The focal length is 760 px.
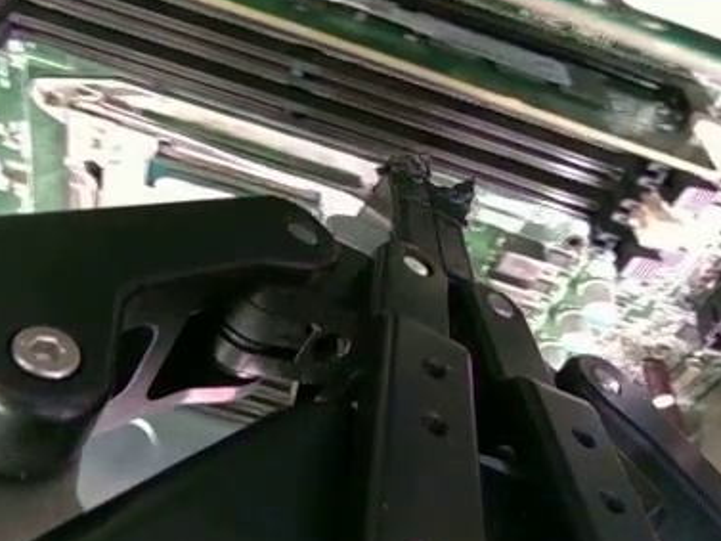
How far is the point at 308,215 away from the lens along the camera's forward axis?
0.120 metres

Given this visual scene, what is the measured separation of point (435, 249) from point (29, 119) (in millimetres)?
108

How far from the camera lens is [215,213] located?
0.106 meters

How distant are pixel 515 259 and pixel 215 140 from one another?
7.5 centimetres

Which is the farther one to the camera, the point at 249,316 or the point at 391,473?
the point at 249,316

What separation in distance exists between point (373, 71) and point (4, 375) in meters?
0.106

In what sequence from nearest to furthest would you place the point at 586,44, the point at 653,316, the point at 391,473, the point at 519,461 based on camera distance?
the point at 391,473, the point at 519,461, the point at 586,44, the point at 653,316

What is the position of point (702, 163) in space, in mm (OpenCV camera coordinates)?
(56, -18, 125)

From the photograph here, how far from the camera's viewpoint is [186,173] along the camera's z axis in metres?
0.177

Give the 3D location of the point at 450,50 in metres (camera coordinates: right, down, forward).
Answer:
(0.015, -0.037, 0.127)

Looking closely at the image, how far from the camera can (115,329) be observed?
3.08 inches

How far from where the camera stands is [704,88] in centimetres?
14.5

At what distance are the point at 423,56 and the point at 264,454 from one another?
73 mm

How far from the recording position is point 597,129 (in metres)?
0.122

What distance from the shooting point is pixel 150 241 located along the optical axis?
94mm

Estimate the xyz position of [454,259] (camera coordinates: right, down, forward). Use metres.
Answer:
(0.016, -0.002, 0.132)

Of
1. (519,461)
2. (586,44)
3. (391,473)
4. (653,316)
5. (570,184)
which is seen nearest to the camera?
(391,473)

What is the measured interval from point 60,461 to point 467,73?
0.277 ft

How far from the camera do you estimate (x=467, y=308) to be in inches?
4.76

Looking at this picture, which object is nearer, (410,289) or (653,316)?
(410,289)

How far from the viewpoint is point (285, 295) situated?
10.7 cm

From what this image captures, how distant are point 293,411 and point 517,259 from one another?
10.5cm

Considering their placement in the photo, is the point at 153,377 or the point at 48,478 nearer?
the point at 48,478
